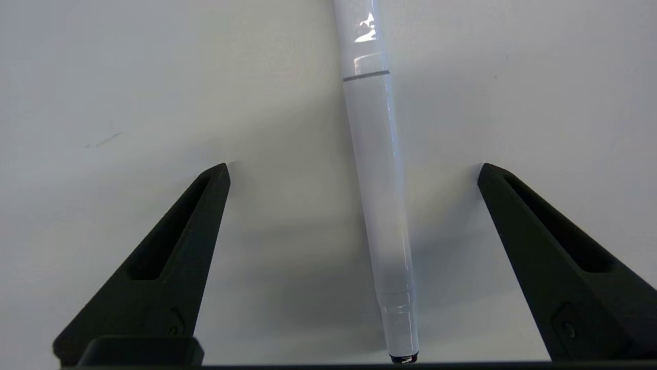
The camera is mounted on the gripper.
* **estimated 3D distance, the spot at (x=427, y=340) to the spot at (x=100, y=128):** 17 centimetres.
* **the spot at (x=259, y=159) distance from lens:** 13 centimetres.
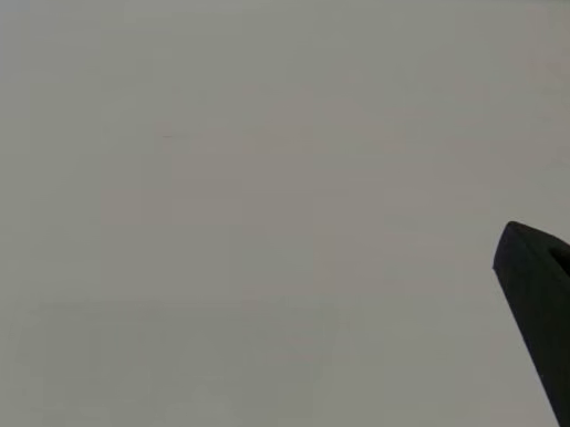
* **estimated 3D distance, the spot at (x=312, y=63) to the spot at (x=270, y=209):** 13 centimetres.
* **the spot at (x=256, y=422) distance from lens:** 21 centimetres.
